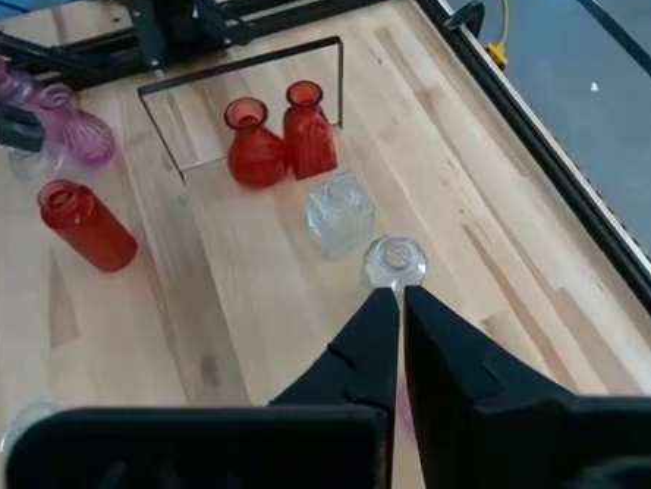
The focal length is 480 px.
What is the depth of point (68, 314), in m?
0.521
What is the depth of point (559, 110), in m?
1.792
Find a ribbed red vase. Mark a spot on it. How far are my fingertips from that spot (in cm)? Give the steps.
Where the fingertips would meet: at (399, 306), depth ≈ 10.9 cm
Ribbed red vase: at (88, 225), depth ≈ 46.1 cm
Forward = object depth - fingertip depth = 46.1 - 10.9 = 35.2 cm
Right of the fingertips ≈ -26.9 cm
Down from the fingertips ≈ -1.8 cm
Straight-line distance = √(forward² + right² + down²) = √(35.2² + (-26.9)² + (-1.8)²) = 44.3 cm
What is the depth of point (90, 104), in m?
0.654
